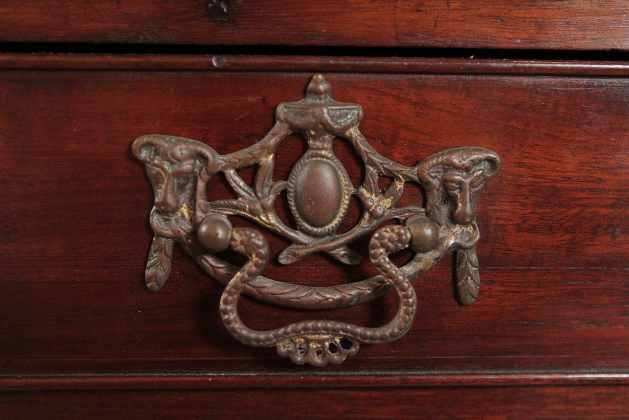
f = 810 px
What's the biggest dimension of the leaf-shaped backplate tip located at x=159, y=263 in centimeters? Tell me briefly. -> About 1.8 cm.
would the oval cartouche medallion located at x=318, y=194 be more than 4 cm across
Answer yes or no. -> No.
The leaf-shaped backplate tip located at x=159, y=263 — how wide is it in reality in centimeters? Tell me briefly. -> Close to 0.8 cm.
How far apart are the leaf-shaped backplate tip located at x=159, y=263 and the oval cartouche medallion located at x=318, y=194 in real space, point to point in centimeters? Tell me briefly. -> Approximately 5.9 cm.
Depth of the leaf-shaped backplate tip located at x=159, y=263 from the viewer in centimeters? Answer in a sentence. -> The depth is 27.0 cm.
